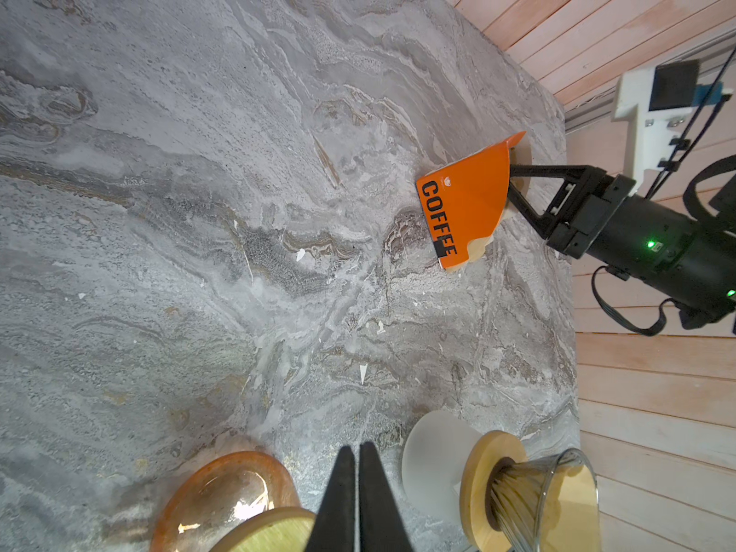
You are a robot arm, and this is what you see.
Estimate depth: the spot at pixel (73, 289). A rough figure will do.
19 centimeters
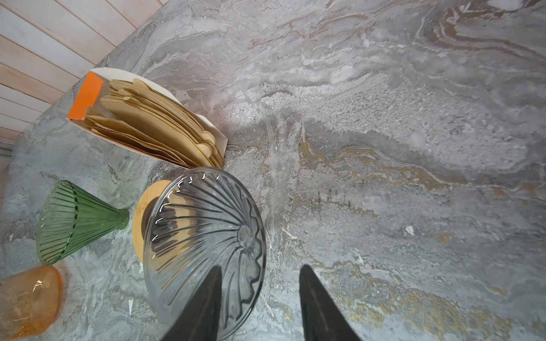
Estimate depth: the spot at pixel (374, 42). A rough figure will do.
19 centimeters
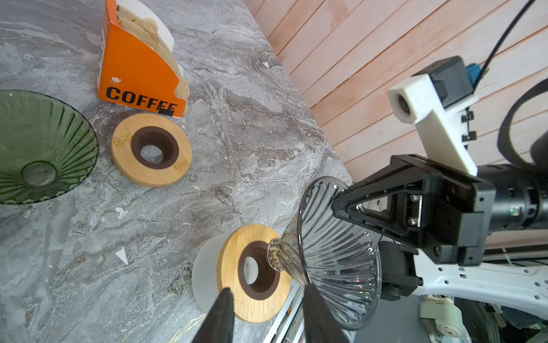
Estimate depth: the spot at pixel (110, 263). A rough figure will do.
25 centimeters
